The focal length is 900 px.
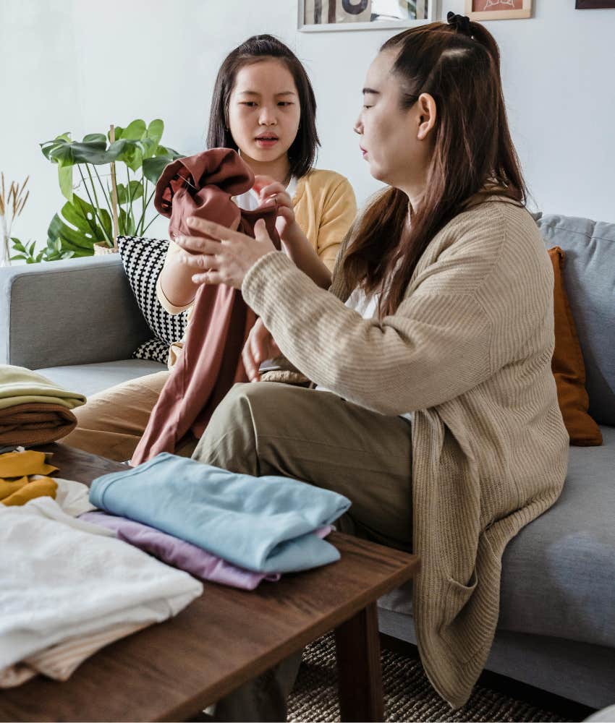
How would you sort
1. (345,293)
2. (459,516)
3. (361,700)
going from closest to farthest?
1. (361,700)
2. (459,516)
3. (345,293)

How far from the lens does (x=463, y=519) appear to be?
4.46ft

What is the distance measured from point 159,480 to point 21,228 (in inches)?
123

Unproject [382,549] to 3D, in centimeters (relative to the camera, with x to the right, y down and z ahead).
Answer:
(9, 23, 109)

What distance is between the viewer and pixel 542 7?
2.43 metres

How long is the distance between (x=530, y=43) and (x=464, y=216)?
1299 mm

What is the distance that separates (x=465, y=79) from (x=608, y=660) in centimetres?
93

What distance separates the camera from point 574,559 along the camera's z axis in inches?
52.6

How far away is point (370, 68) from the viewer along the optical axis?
151cm

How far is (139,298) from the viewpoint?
2584 millimetres

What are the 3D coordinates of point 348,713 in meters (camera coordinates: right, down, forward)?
(0.05, 0.43, 1.09)

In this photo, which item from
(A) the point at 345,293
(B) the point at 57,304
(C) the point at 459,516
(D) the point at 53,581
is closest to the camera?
(D) the point at 53,581

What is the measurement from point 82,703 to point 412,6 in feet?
7.81

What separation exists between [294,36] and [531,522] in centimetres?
203

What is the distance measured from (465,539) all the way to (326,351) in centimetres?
37

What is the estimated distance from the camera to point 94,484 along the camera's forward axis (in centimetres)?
119

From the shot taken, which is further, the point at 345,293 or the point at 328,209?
the point at 328,209

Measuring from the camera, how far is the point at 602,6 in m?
2.32

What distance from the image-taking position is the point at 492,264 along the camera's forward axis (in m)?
1.31

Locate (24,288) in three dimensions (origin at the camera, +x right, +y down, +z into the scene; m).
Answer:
(-0.77, -0.20, 2.46)

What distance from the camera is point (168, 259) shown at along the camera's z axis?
190 centimetres

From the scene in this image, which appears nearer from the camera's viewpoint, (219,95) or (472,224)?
(472,224)

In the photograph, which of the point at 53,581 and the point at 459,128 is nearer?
the point at 53,581
